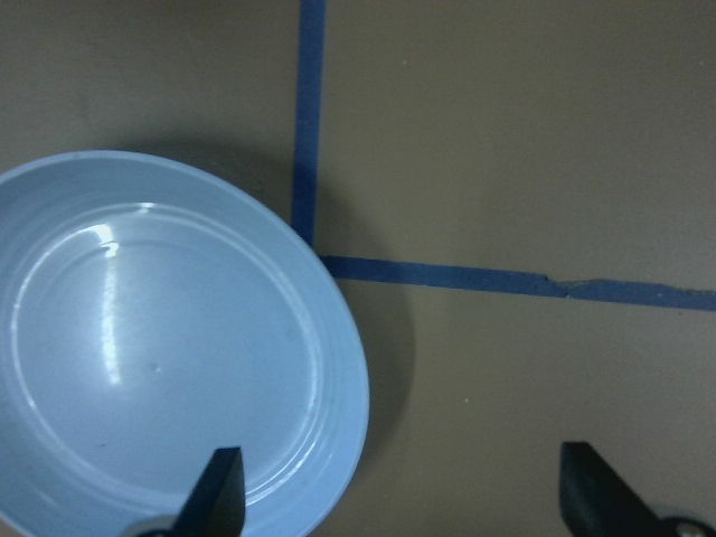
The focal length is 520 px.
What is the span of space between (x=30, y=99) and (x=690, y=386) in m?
0.302

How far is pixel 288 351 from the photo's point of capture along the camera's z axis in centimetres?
22.9

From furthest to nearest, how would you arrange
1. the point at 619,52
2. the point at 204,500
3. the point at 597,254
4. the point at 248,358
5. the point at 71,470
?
the point at 71,470, the point at 248,358, the point at 597,254, the point at 619,52, the point at 204,500

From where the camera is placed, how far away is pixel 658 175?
202 mm

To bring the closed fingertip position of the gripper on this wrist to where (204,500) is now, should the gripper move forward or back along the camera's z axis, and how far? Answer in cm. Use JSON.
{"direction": "back", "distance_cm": 4.5}

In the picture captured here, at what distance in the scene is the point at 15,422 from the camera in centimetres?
24.6

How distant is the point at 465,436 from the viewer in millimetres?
238

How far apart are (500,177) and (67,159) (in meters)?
0.164

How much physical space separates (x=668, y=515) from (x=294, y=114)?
247mm

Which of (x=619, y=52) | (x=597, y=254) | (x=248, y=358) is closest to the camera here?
(x=619, y=52)

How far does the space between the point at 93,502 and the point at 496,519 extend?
196mm

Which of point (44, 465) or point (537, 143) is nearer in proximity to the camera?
point (537, 143)

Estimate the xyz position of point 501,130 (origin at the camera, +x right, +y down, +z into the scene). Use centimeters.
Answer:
(5.5, -5.3, 20.1)

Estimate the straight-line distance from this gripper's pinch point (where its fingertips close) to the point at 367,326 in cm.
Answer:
7.5

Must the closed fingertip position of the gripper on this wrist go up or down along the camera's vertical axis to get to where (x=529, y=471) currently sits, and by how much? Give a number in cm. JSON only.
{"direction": "down", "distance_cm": 3.6}

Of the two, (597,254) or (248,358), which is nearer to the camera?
(597,254)

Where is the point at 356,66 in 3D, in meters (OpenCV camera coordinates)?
(-0.002, -0.077, 0.199)

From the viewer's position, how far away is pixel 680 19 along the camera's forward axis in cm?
18.7

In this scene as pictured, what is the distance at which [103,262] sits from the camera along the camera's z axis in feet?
0.735

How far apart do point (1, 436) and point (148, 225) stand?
13.0 cm

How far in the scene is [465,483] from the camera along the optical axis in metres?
0.244

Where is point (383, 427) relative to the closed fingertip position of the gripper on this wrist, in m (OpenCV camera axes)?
(-0.001, 0.016, 0.080)

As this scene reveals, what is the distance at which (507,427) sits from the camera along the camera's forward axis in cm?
23.5

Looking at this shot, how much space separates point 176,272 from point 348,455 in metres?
0.107

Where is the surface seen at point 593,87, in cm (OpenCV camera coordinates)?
(8.8, -6.8, 19.5)

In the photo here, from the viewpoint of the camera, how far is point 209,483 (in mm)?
123
